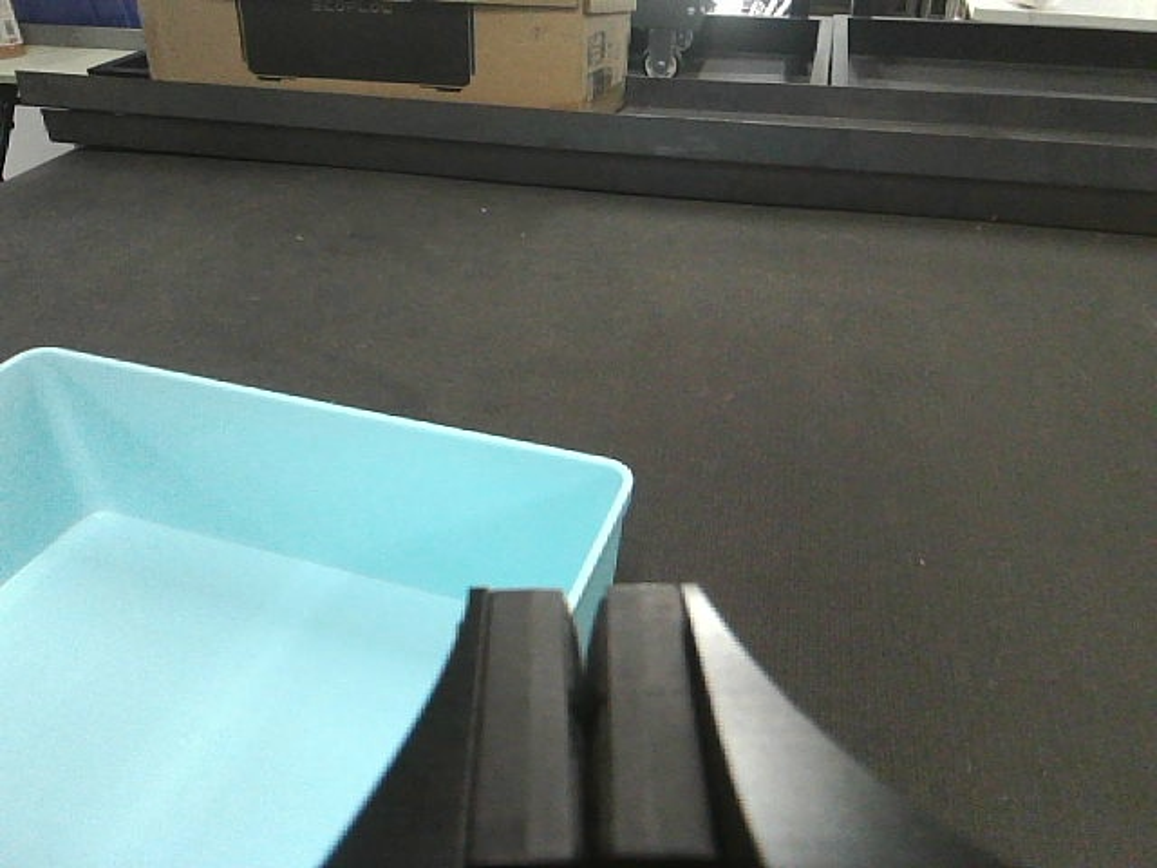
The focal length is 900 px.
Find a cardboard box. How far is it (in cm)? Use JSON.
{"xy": [512, 53], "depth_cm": 91.9}
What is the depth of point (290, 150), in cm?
100.2
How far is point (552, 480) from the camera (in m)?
0.40
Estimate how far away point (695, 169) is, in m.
0.91
